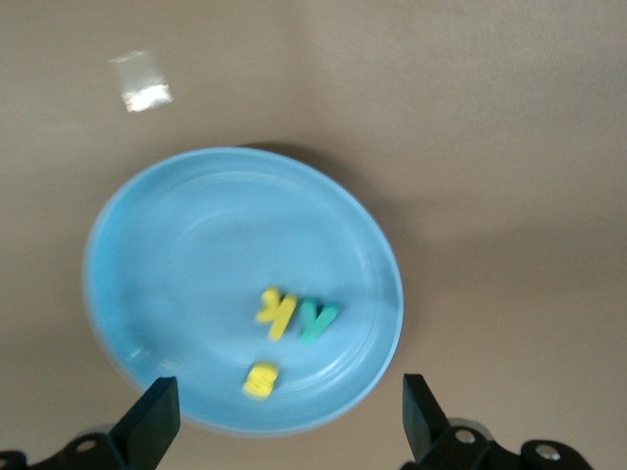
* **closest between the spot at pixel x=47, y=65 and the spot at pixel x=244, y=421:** The spot at pixel x=47, y=65
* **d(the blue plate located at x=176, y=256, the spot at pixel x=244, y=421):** 128 millimeters
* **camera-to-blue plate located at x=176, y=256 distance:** 244 millimeters
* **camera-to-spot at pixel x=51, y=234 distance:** 254 millimeters
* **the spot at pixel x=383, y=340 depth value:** 240 millimeters
